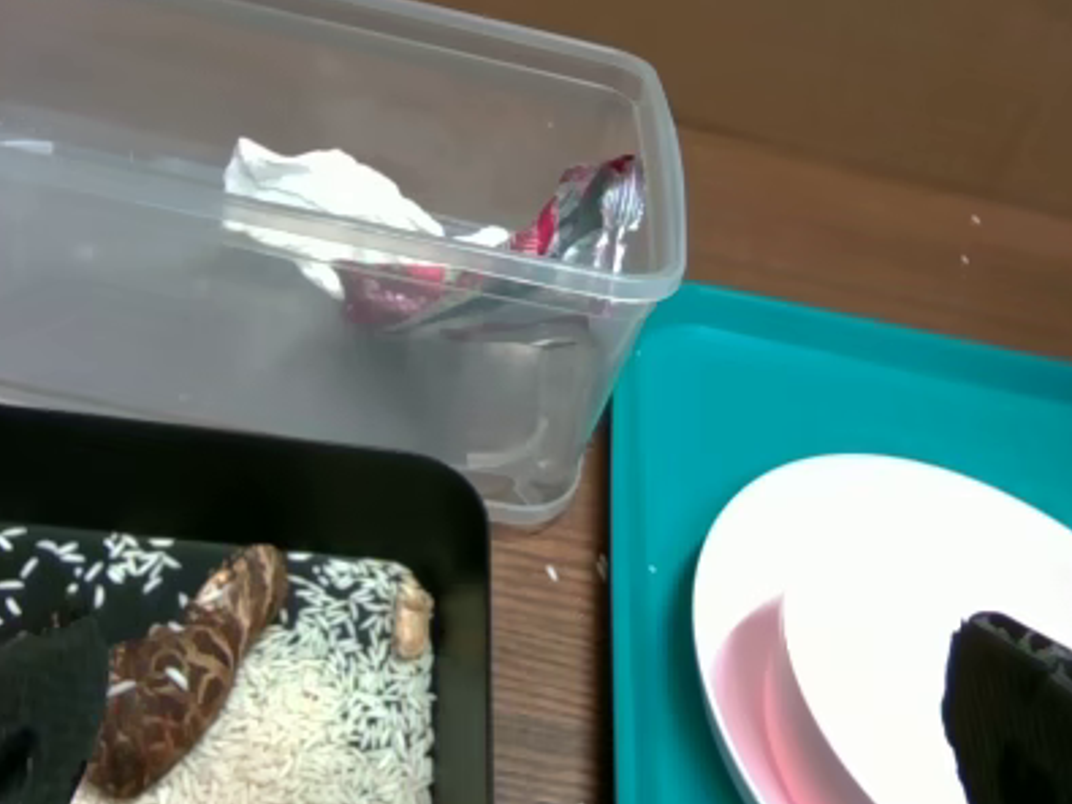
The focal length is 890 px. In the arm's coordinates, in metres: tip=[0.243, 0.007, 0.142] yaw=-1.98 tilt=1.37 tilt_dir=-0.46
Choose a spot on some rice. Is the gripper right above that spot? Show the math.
Rice: pixel (313, 753)
Going straight down, the gripper lands: below the picture
Offset right in the picture ≈ -0.022 m
Offset up in the picture ≈ 0.058 m
Picture right, in the arm's axes = (cos(yaw), sin(yaw)) = (cos(-1.98), sin(-1.98)) = (-0.398, -0.917)
Picture up, in the arm's axes = (-sin(yaw), cos(yaw)) = (0.917, -0.398)
Move = offset right * picture right + offset up * picture up = -0.022 * (-0.398, -0.917) + 0.058 * (0.917, -0.398) = (0.062, -0.003) m
Target = tip + move = (0.243, 0.007) + (0.062, -0.003) = (0.305, 0.004) m
Length of the move = sqrt(0.062^2 + (-0.003)^2) = 0.062 m
Lined up (within 0.02 m)? 0.062 >= 0.02, so no
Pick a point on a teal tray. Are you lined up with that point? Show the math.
Teal tray: pixel (772, 384)
Going straight down, the gripper lands: below the picture
Offset right in the picture ≈ 0.145 m
Offset up in the picture ≈ 0.245 m
Picture right, in the arm's axes = (cos(yaw), sin(yaw)) = (cos(-1.98), sin(-1.98)) = (-0.398, -0.917)
Picture up, in the arm's axes = (-sin(yaw), cos(yaw)) = (0.917, -0.398)
Move = offset right * picture right + offset up * picture up = 0.145 * (-0.398, -0.917) + 0.245 * (0.917, -0.398) = (0.167, -0.230) m
Target = tip + move = (0.243, 0.007) + (0.167, -0.230) = (0.410, -0.223) m
Length of the move = sqrt(0.167^2 + (-0.230)^2) = 0.284 m
Lined up (within 0.02 m)? 0.284 >= 0.02, so no
